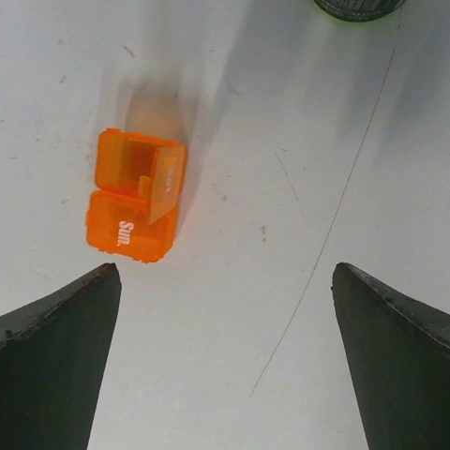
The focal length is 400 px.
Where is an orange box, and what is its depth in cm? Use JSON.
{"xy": [140, 172], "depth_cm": 18.5}
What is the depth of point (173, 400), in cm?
23.2
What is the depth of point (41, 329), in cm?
8.8
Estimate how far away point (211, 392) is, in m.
0.227
